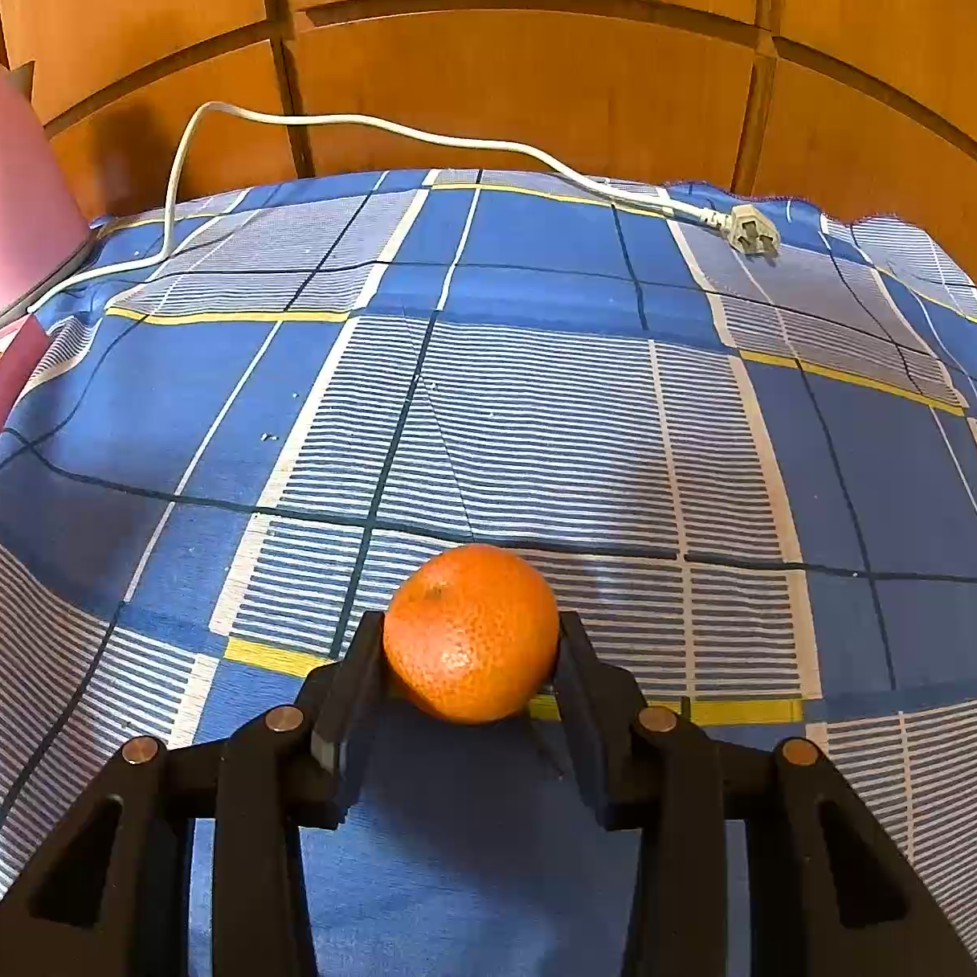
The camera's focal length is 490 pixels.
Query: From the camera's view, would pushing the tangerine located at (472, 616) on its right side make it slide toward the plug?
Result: no
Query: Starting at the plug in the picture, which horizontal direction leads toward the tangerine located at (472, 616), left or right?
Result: left
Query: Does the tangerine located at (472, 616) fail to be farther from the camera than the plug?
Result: yes
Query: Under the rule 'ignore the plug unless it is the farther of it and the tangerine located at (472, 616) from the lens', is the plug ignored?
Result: no
